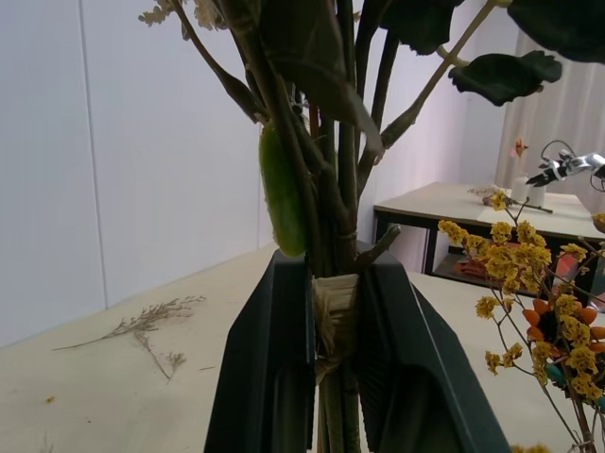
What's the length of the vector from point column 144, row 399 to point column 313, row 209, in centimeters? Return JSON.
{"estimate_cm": 37.4}
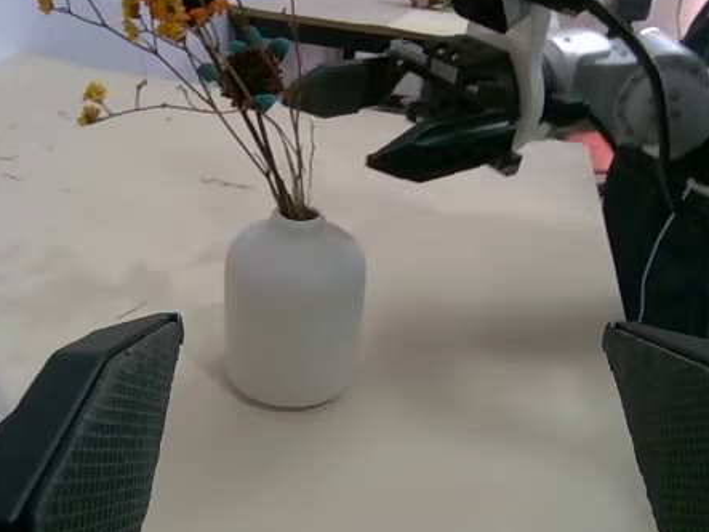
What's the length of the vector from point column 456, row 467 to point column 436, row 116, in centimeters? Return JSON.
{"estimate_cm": 17.1}
